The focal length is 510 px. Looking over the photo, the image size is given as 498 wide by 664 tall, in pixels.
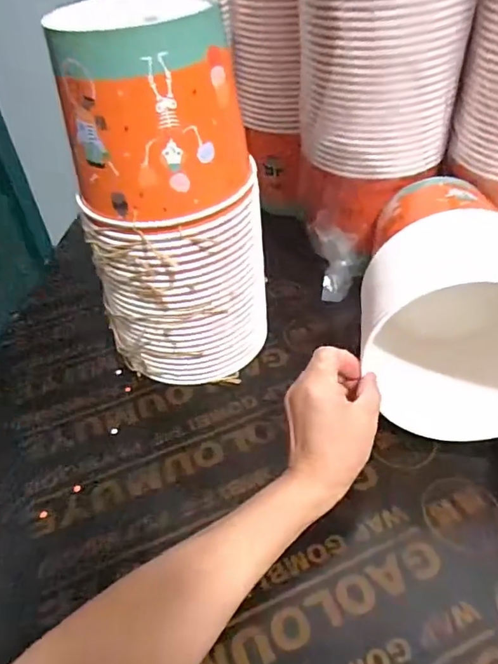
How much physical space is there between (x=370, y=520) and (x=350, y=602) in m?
0.07

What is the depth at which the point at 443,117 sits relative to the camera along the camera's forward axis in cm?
54.1

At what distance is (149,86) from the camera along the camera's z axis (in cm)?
35.6

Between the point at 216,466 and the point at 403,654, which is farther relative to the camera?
the point at 216,466

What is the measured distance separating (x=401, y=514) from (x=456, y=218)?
256 millimetres

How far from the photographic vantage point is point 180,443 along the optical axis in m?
0.48

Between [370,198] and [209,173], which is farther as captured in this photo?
[370,198]

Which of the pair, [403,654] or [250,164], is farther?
[250,164]

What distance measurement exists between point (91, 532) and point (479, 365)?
0.44 meters

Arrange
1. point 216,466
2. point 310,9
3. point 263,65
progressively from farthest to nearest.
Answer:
point 263,65
point 310,9
point 216,466

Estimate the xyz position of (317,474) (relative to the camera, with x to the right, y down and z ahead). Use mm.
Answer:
(51, 105, 374)

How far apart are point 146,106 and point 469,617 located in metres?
0.43

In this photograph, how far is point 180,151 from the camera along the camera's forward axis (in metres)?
0.39

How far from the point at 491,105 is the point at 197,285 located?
1.159 ft

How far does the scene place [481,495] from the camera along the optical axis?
42.5cm

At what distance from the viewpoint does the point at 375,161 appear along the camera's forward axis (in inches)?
21.97

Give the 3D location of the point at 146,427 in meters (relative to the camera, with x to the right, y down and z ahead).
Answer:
(-0.102, 0.094, 0.501)

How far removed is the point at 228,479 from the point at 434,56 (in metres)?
0.45

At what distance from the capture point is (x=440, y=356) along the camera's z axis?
1.903 ft

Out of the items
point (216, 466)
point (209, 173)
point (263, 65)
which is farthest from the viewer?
point (263, 65)

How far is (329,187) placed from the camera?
2.024 feet

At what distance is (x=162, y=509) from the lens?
43.5 cm

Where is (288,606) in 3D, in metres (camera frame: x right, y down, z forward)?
(0.029, 0.202, 0.370)
